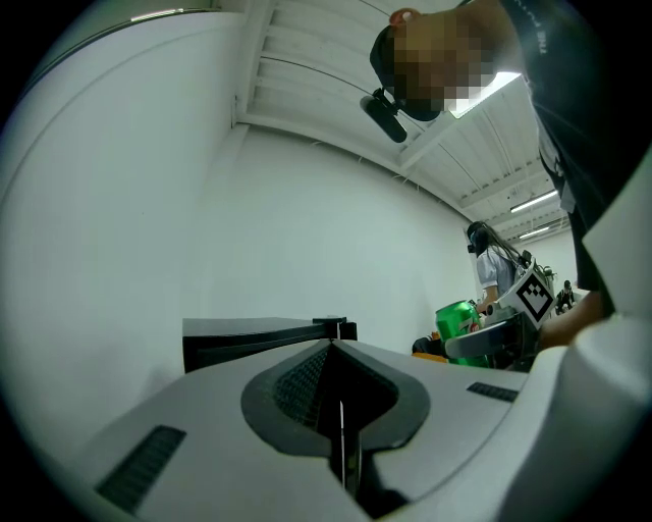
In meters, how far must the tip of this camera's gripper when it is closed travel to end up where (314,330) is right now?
0.312

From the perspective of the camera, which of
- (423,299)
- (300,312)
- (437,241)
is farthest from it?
(437,241)

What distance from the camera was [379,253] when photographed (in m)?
1.429

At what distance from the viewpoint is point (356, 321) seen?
1.176 meters

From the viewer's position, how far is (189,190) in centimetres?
69.4

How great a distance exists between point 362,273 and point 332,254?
0.314 meters

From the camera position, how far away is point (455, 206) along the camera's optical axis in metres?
2.348

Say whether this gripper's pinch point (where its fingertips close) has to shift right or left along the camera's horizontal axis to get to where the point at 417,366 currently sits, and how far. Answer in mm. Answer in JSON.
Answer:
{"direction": "right", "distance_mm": 39}

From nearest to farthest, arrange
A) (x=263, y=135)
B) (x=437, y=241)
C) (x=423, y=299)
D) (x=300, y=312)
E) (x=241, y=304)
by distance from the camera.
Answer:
1. (x=241, y=304)
2. (x=300, y=312)
3. (x=263, y=135)
4. (x=423, y=299)
5. (x=437, y=241)

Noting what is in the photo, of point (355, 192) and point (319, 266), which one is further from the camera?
point (355, 192)

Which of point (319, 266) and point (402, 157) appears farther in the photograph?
point (402, 157)

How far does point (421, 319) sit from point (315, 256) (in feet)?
4.397

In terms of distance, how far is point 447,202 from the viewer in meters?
2.282

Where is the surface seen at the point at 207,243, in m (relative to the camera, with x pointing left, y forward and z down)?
(0.793, 0.866, -0.113)

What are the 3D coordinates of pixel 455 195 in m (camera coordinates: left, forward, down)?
(-2.465, 2.294, -1.242)

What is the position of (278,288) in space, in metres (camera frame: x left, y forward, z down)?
(0.329, 1.012, 0.191)

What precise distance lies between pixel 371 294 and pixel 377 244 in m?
0.489

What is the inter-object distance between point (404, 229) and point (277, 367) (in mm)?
1898

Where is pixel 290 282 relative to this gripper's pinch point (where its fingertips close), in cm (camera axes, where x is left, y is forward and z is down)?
(26.1, 94.3, 10.7)

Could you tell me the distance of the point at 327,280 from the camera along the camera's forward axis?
1.163 metres

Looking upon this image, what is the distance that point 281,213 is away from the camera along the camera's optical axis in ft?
3.742

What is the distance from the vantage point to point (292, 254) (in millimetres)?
1106

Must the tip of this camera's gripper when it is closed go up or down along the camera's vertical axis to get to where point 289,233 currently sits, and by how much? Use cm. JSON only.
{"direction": "up", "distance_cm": 25.1}

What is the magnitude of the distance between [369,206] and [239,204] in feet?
3.981

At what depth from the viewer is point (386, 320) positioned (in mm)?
1289

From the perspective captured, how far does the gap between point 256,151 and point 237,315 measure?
1.399 meters

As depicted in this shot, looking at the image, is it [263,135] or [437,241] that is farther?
[437,241]
